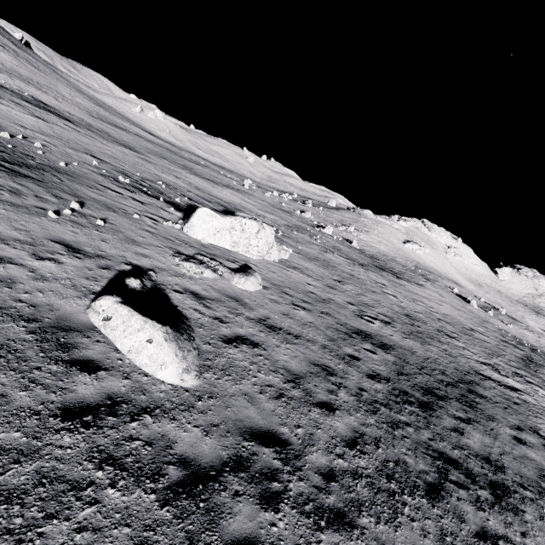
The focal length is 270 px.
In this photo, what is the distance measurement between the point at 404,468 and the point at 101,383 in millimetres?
7120

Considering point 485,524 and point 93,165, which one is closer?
point 485,524

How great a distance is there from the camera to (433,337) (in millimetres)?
19578

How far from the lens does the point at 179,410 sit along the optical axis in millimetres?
5293

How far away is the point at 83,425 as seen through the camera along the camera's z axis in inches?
169

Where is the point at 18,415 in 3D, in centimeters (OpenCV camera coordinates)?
(-376, 211, 403)

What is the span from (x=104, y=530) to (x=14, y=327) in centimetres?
413

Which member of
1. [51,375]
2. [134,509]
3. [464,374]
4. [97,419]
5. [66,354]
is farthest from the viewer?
[464,374]

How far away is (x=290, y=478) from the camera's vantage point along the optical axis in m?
5.08

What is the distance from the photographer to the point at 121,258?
945 cm

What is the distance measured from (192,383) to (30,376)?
279 cm

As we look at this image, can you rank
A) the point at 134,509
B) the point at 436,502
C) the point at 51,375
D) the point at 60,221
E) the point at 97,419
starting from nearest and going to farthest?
1. the point at 134,509
2. the point at 97,419
3. the point at 51,375
4. the point at 436,502
5. the point at 60,221

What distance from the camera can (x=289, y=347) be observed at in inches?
371

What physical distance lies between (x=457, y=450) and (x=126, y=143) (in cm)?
4135

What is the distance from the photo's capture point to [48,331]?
18.3 feet

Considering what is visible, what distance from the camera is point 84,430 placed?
4250 millimetres

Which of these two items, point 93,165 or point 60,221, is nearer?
point 60,221

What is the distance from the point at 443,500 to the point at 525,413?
12783mm

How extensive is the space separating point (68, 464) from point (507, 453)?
13.4 metres

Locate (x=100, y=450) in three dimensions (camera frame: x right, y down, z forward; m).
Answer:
(-2.59, 2.68, 4.11)

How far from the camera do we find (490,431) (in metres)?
10.8

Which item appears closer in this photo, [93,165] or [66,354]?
[66,354]

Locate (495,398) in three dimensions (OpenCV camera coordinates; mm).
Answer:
(11792, 6696, 14430)
